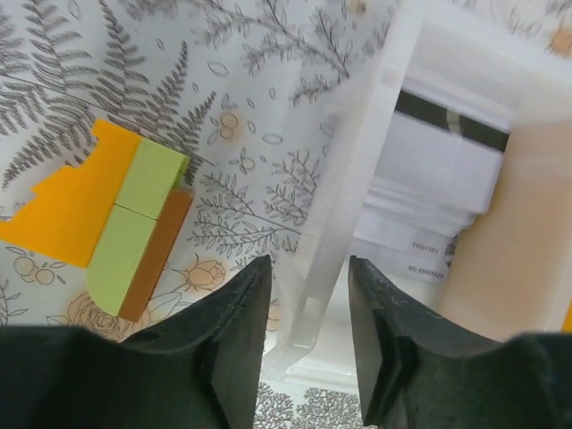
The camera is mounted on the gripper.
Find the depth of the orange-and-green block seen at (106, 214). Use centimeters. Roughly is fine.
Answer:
17 centimeters
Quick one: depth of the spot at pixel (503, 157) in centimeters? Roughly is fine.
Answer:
21 centimeters
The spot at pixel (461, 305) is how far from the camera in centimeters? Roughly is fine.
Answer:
22 centimeters
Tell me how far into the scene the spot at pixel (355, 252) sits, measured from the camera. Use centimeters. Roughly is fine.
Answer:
22 centimeters
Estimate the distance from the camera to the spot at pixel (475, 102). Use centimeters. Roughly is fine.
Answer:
20 centimeters
